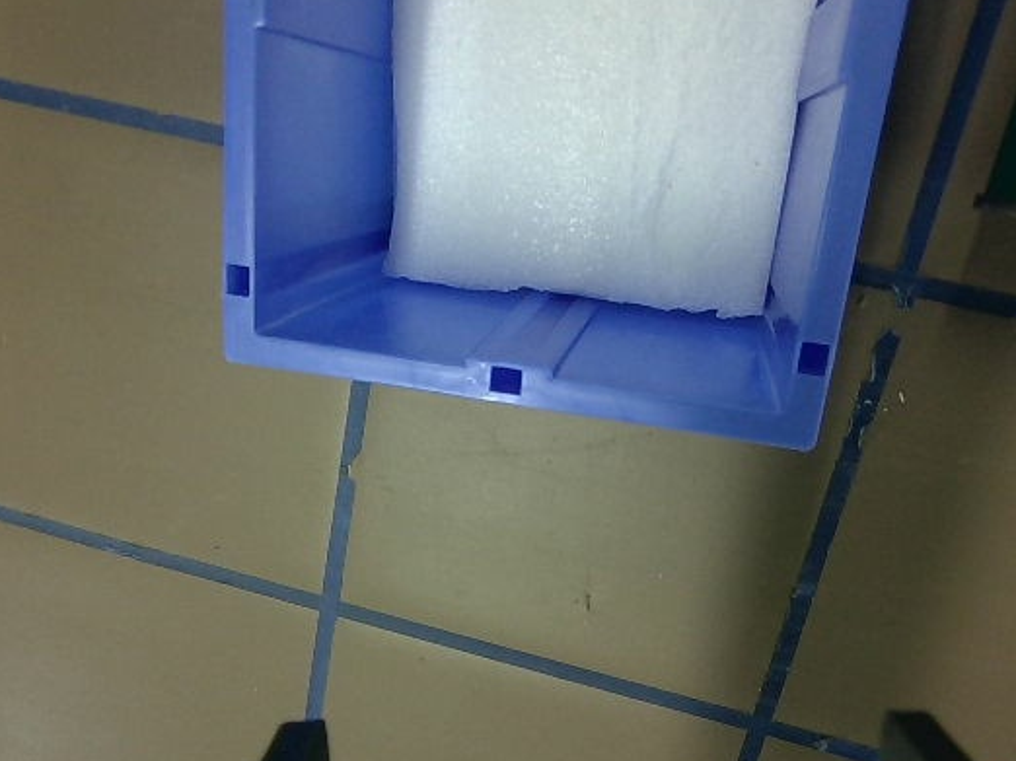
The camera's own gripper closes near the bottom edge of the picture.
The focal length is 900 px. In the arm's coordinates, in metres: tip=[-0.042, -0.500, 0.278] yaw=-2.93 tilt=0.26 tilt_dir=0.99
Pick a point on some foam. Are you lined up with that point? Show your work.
Foam: at (596, 100)
Where the gripper would land: (664, 366)
Offset right in the image ≈ -0.030 m
Offset up in the image ≈ 0.119 m
Image right, in the arm's axes = (cos(yaw), sin(yaw)) = (cos(-2.93), sin(-2.93)) = (-0.978, -0.210)
Image up, in the arm's axes = (-sin(yaw), cos(yaw)) = (0.210, -0.978)
Move = offset right · image right + offset up · image up = -0.030 · (-0.978, -0.210) + 0.119 · (0.210, -0.978) = (0.054, -0.110) m
Target = tip + move = (-0.042, -0.500) + (0.054, -0.110) = (0.012, -0.610) m
Length of the move = √(0.054² + (-0.110)²) = 0.123 m
Lined up (within 0.02 m)? 0.123 ≥ 0.02, so no
